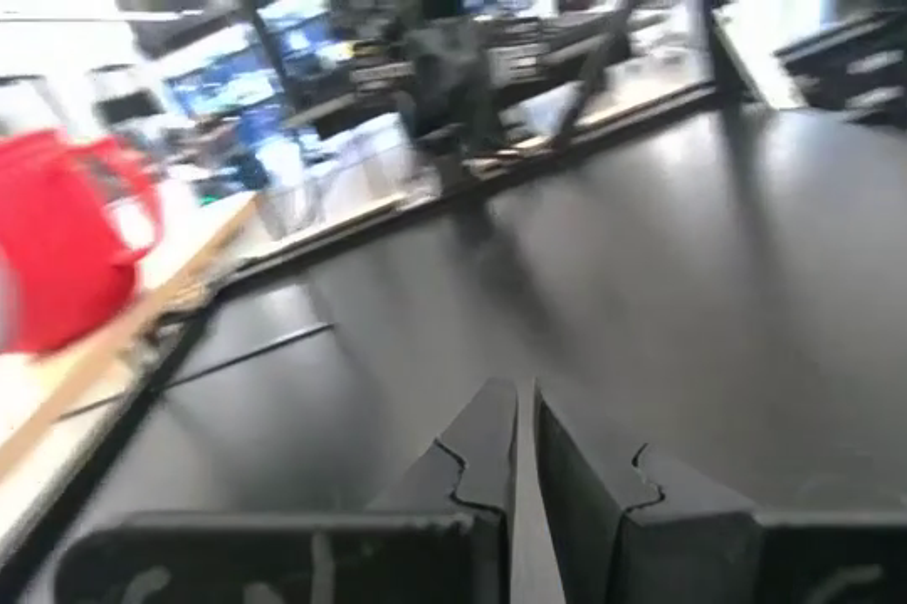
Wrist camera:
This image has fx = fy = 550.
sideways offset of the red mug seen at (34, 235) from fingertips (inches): 8.3 left
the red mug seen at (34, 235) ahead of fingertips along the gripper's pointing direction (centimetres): 14.4
